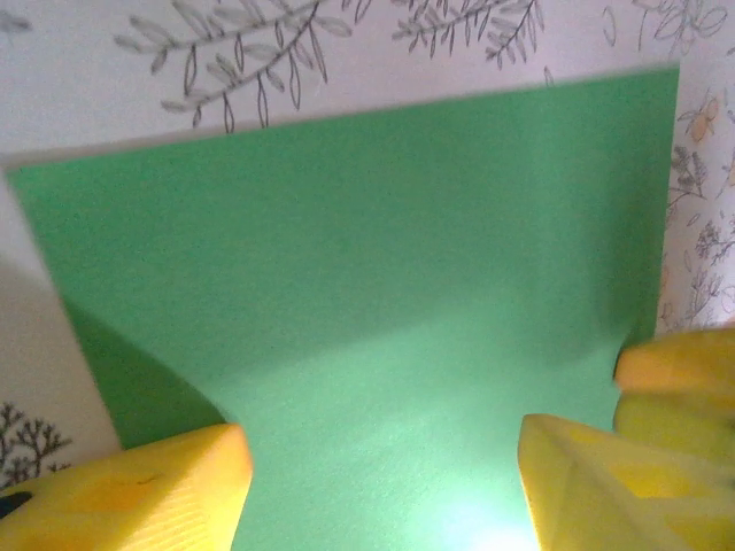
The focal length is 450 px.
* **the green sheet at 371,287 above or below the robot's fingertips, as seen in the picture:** above
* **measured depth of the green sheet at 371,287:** 4.1 inches
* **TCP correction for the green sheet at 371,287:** 0.1 inches left, then 1.0 inches up
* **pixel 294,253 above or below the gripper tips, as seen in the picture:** above
